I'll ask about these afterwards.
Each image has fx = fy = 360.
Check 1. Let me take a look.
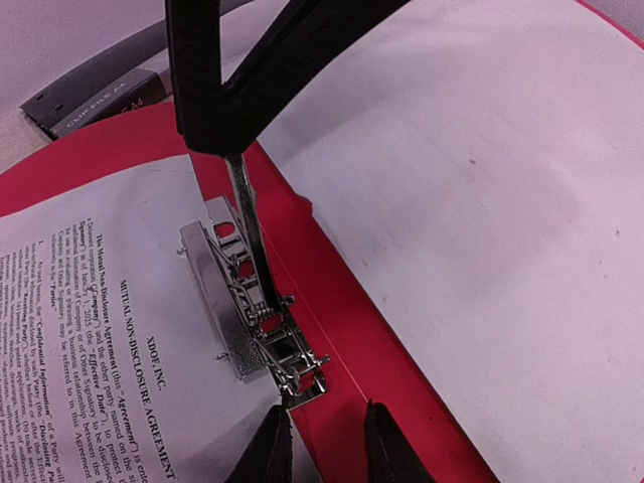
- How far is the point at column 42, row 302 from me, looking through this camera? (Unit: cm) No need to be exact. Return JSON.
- {"answer_cm": 12}
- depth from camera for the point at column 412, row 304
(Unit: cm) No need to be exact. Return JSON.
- {"answer_cm": 12}
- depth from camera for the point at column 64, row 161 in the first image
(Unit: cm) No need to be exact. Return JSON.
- {"answer_cm": 17}
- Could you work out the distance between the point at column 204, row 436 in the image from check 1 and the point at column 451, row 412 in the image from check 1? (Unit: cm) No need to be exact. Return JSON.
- {"answer_cm": 8}
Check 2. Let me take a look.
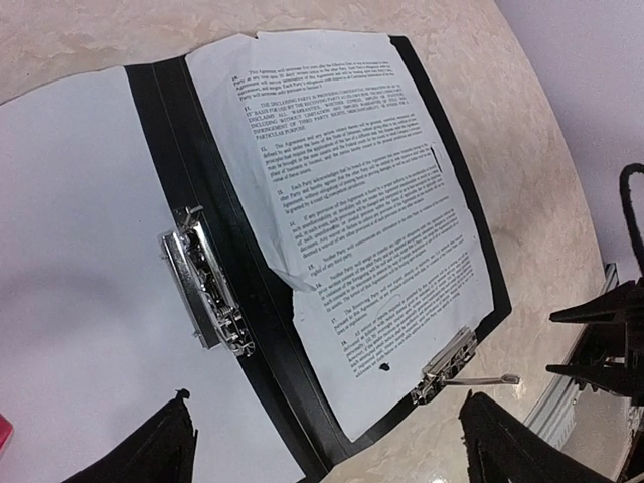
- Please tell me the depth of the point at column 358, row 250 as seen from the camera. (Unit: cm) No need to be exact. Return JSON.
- {"answer_cm": 25}
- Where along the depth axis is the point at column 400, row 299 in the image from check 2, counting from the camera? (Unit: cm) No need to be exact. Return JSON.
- {"answer_cm": 26}
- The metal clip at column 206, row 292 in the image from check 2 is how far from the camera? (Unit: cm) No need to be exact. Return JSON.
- {"answer_cm": 20}
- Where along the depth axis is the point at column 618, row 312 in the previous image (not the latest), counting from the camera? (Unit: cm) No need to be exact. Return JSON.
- {"answer_cm": 10}
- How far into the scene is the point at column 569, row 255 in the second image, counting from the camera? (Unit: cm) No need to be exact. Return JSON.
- {"answer_cm": 45}
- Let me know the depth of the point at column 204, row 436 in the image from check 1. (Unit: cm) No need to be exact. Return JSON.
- {"answer_cm": 9}
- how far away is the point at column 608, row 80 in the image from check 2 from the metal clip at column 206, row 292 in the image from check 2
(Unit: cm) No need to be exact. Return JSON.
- {"answer_cm": 70}
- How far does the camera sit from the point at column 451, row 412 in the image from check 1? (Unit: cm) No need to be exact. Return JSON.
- {"answer_cm": 9}
